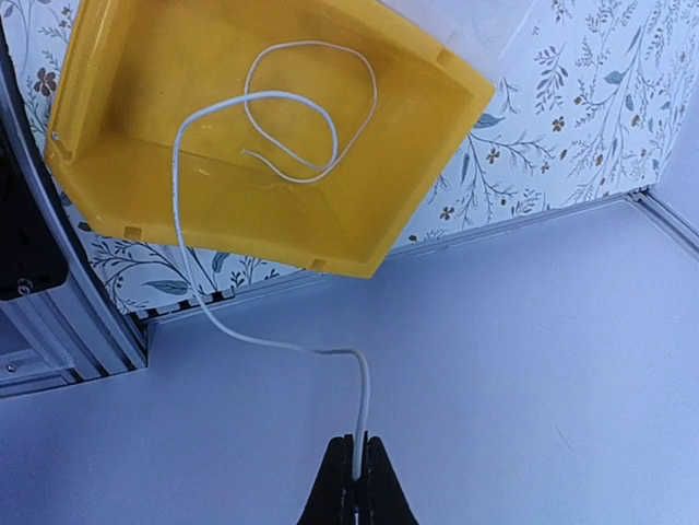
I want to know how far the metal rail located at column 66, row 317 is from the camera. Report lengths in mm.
226mm
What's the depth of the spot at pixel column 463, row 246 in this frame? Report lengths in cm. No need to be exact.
40cm
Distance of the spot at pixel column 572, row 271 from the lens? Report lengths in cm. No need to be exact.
38cm
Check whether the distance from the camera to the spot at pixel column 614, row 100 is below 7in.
no
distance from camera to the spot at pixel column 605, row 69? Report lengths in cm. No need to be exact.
26cm
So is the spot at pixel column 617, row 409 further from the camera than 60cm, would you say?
no
